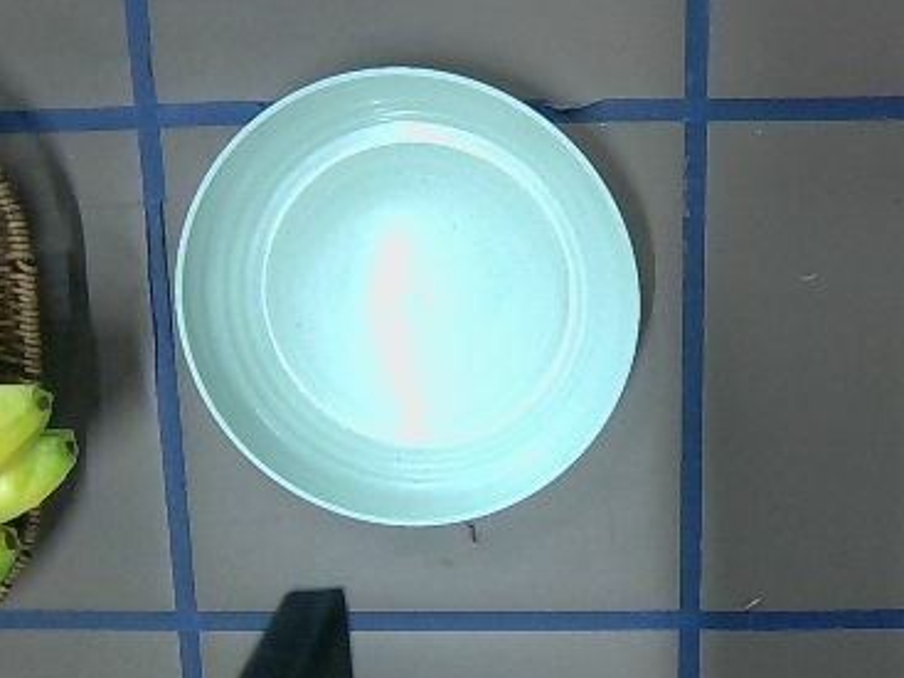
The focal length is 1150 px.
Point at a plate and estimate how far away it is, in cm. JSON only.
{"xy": [407, 284], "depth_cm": 50.7}
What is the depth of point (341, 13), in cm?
48.9
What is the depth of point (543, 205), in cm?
49.5
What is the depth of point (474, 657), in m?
0.549
